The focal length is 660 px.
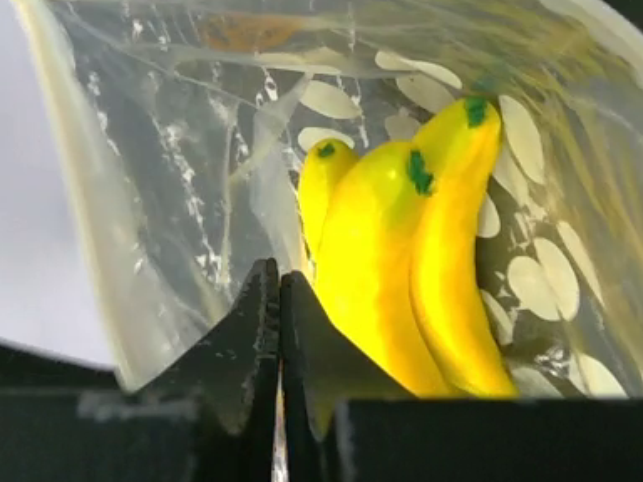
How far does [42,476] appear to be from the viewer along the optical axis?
32 millimetres

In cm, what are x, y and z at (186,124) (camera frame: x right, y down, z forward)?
(-9.6, -8.3, 45.8)

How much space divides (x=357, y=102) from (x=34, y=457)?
0.29 meters

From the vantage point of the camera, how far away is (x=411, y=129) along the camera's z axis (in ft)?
0.96

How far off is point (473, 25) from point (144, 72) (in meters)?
0.30

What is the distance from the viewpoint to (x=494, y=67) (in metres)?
0.24

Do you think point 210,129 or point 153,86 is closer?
point 210,129

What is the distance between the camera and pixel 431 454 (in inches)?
1.32

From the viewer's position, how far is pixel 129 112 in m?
0.53

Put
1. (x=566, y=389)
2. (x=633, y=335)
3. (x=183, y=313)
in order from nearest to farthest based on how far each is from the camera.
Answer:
(x=633, y=335)
(x=566, y=389)
(x=183, y=313)

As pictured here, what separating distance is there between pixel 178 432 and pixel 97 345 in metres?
0.86

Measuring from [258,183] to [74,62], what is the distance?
269 millimetres

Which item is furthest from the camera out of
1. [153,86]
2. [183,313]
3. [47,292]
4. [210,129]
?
[47,292]

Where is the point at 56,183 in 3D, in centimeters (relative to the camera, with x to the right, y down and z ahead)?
(-30.7, -6.6, 73.8)

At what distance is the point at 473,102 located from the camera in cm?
25.1

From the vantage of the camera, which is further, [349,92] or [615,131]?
[349,92]

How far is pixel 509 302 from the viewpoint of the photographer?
0.30m

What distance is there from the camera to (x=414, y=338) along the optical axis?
288 millimetres

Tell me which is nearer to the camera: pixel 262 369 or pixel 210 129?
pixel 262 369

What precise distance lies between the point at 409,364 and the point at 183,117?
0.855ft

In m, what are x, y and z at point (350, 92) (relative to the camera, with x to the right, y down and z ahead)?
(0.014, -0.071, 0.313)

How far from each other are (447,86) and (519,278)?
88 mm

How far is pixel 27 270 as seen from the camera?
0.75 m
